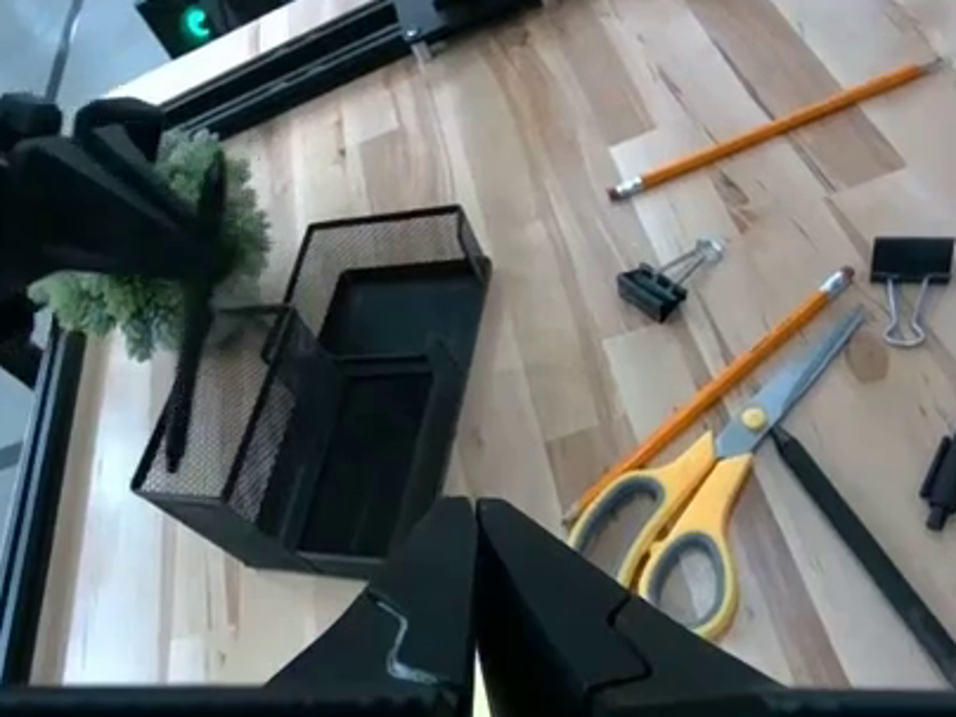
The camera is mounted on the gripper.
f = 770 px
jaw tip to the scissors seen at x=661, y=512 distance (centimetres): 25
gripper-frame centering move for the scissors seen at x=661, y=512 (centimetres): 10 right, 11 down
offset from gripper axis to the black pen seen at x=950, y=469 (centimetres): 20 right, 7 down
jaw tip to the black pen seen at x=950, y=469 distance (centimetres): 28
